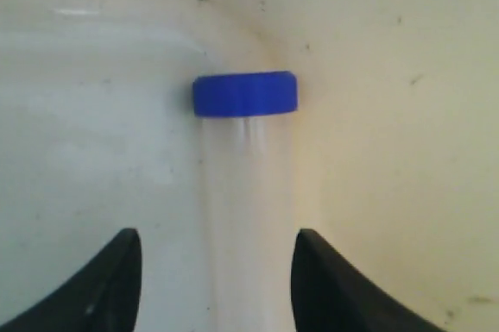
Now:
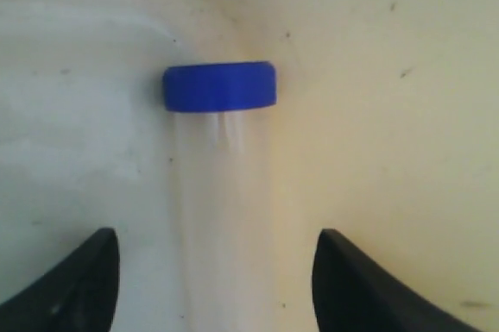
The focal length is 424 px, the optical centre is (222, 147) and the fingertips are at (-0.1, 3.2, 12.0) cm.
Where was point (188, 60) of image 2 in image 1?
[216, 71]
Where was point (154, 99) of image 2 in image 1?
[185, 106]
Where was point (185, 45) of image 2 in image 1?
[213, 57]
